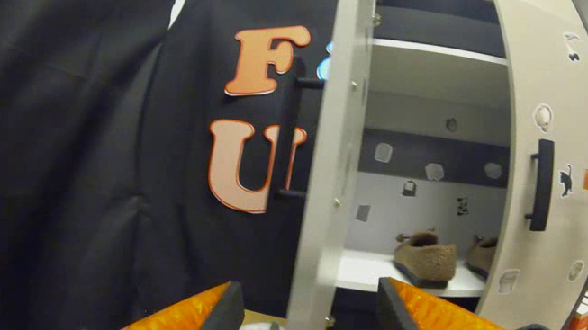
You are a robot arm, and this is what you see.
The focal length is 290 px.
> Pick the farther one: point <111, 214> or point <450, 72>.
point <111, 214>
> What depth would a depth sensor at the camera report for point <156, 134>? (in inches) Digits only.
34.4
> Less than 15 inches from the camera: is that where point <120, 189> is? Reply YES or NO.
NO.
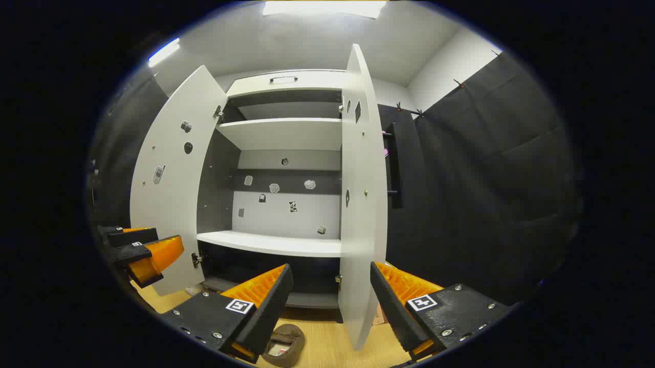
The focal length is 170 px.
> Pick the farther one: point <254, 140> or point <350, 246>.
point <254, 140>
> What depth would a depth sensor at the camera report for point <422, 132>? (in inches) Digits only.
39.5
> Less than 70 inches from the camera: is that where point <449, 140> is? Reply YES or NO.
YES.
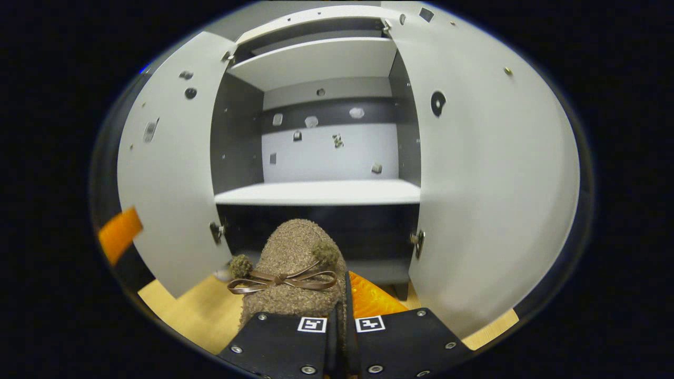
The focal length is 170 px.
> Pick the farther one: point <304, 69> or point <265, 102>.
point <265, 102>
> What depth would a depth sensor at the camera report for point <260, 87>? (in inches) Digits only.
20.1
> Less than 30 inches from the camera: is that where point <347, 68> is? Reply YES or NO.
YES.
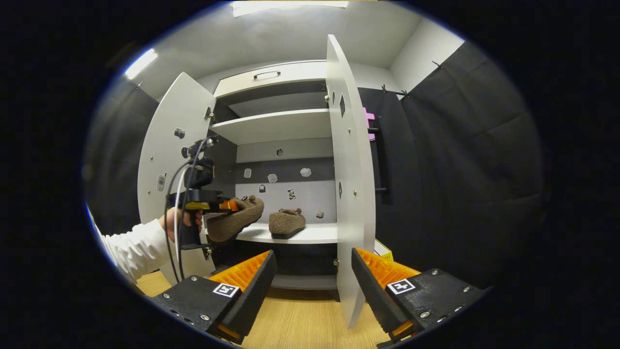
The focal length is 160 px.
> Pick the farther one: the shelf at <315, 235> or point <256, 171>.
point <256, 171>
> What depth would a depth sensor at the camera report for the yellow box at <385, 249>? (in inches) Digits only.
18.5
> Less than 70 inches from the camera: is that where point <269, 140> is? Reply YES or NO.
YES.
